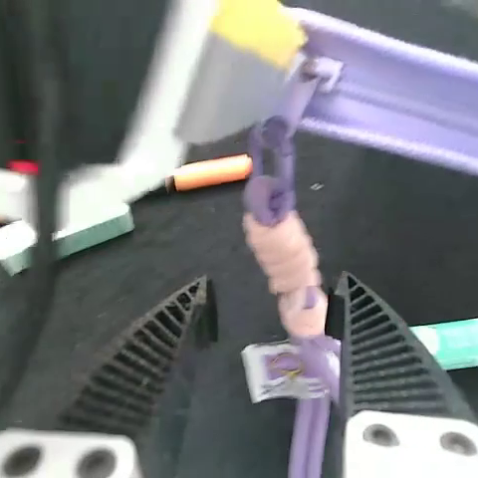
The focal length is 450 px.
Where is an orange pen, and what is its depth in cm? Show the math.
Pixel: (207, 172)
Endpoints: (206, 161), (211, 185)
Span in the image = √((211 - 206)² + (185 - 161)²) = 25 px
Actual span ≈ 1.4 cm
Depth = focal length · actual span / span in the image = 450 · 1.4 / 25 = 25.2 cm
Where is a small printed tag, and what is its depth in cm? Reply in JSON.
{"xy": [275, 370], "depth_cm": 19.6}
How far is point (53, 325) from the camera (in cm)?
20.4
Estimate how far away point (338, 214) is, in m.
0.247
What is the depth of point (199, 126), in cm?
6.9
